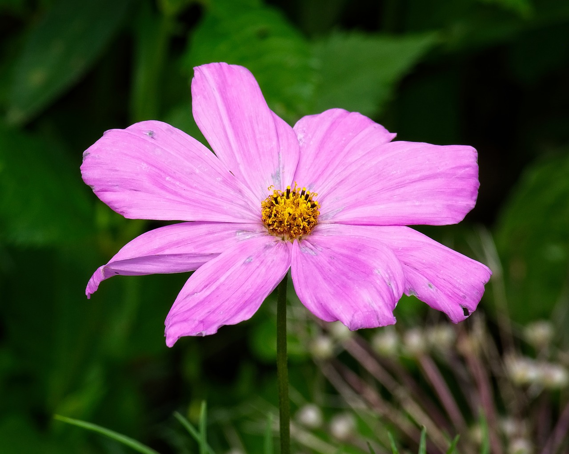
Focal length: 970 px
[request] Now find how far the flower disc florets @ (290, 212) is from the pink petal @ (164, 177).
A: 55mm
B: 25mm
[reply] B
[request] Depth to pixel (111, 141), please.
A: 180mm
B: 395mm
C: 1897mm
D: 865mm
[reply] A
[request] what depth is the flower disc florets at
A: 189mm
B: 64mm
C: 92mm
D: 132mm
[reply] A
